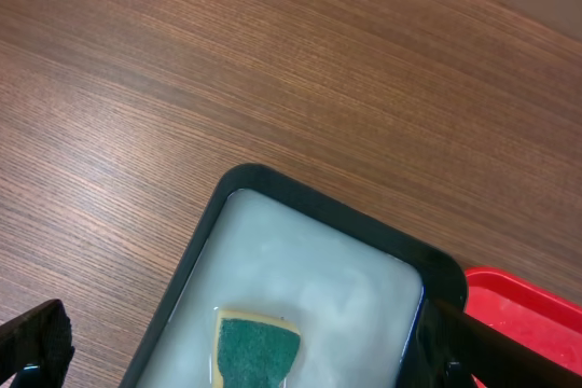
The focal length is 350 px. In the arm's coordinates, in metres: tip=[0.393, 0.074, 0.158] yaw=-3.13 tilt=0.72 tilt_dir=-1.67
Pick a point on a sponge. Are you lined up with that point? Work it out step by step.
Sponge: at (258, 338)
Going straight down, the gripper lands at: (219, 298)
Gap right in the picture ≈ 0.024 m
Gap up in the picture ≈ -0.024 m
Picture right, in the arm's axes = (cos(yaw), sin(yaw)) = (cos(-3.13), sin(-3.13)) = (-1.000, -0.012)
Picture up, in the arm's axes = (-sin(yaw), cos(yaw)) = (0.012, -1.000)
Move = gap right · picture right + gap up · picture up = 0.024 · (-1.000, -0.012) + (-0.024) · (0.012, -1.000) = (-0.024, 0.024) m
New position = tip + move = (0.393, 0.074) + (-0.024, 0.024) = (0.369, 0.098) m
Distance to move = √((-0.024)² + 0.024²) = 0.034 m
Lined up (within 0.02 m)? 0.034 ≥ 0.02, so no
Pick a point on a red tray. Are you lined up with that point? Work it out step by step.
Red tray: at (536, 317)
Going straight down, the gripper lands at: (219, 298)
Gap right in the picture ≈ 0.254 m
Gap up in the picture ≈ -0.014 m
Picture right, in the arm's axes = (cos(yaw), sin(yaw)) = (cos(-3.13), sin(-3.13)) = (-1.000, -0.012)
Picture up, in the arm's axes = (-sin(yaw), cos(yaw)) = (0.012, -1.000)
Move = gap right · picture right + gap up · picture up = 0.254 · (-1.000, -0.012) + (-0.014) · (0.012, -1.000) = (-0.254, 0.011) m
New position = tip + move = (0.393, 0.074) + (-0.254, 0.011) = (0.139, 0.085) m
Distance to move = √((-0.254)² + 0.011²) = 0.254 m
Lined up (within 0.02 m)? 0.254 ≥ 0.02, so no
